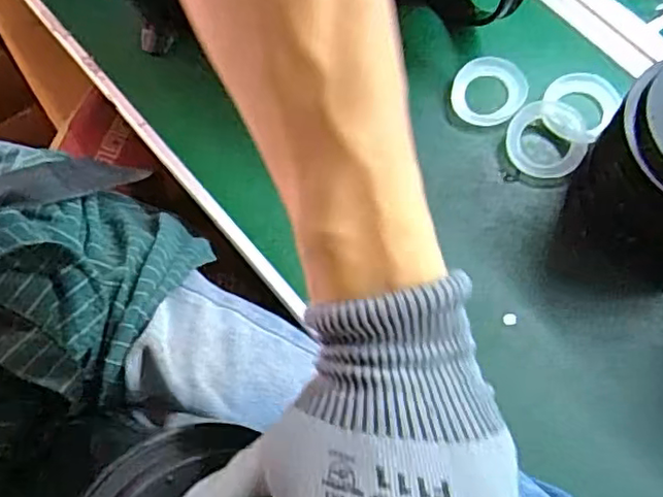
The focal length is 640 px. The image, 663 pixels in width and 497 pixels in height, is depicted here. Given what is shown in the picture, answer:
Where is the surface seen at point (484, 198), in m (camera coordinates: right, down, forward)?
(0.117, -0.038, 0.502)

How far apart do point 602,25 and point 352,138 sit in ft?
1.43

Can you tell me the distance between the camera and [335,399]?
0.23 m

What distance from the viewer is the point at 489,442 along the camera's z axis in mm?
226

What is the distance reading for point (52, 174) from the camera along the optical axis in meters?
0.41

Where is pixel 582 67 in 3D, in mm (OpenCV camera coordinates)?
(203, -147, 533)

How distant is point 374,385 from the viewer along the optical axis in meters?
0.23

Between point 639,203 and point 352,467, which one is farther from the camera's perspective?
point 639,203

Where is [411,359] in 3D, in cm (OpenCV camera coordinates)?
(2.8, 3.9, 23.0)

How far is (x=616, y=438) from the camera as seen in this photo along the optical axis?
44.1 centimetres

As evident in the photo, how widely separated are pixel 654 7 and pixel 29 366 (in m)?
0.56

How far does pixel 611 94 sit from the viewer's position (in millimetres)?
530

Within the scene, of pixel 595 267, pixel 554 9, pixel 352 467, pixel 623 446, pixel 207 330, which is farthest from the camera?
pixel 554 9

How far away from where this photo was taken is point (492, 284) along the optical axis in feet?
1.57

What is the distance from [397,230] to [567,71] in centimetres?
37.6

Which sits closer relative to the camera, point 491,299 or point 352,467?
point 352,467

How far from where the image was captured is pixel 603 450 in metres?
0.44

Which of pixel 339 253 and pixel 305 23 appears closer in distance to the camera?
pixel 305 23

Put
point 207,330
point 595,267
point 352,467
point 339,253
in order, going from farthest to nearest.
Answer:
1. point 595,267
2. point 207,330
3. point 339,253
4. point 352,467

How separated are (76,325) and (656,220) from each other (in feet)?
1.35

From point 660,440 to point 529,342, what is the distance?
0.10 meters

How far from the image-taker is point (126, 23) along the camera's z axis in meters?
0.69

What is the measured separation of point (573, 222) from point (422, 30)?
0.701 ft
